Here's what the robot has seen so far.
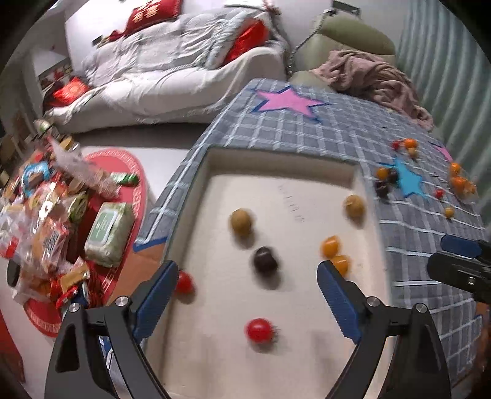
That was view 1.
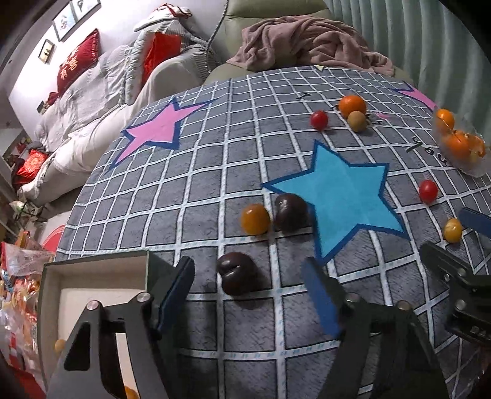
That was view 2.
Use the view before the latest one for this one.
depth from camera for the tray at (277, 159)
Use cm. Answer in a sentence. Seen from the camera, the tray at (277, 159) lies at a depth of 24.2 cm.
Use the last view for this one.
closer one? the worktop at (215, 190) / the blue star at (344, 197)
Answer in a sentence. Of the worktop at (215, 190) and the blue star at (344, 197), the lower depth value goes to the blue star.
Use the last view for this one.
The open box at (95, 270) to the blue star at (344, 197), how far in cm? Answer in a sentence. Going straight from the open box at (95, 270) to the blue star at (344, 197) covers 23.8 cm.
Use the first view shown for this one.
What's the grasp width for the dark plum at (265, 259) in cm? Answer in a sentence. The dark plum at (265, 259) measures 2.0 cm across.
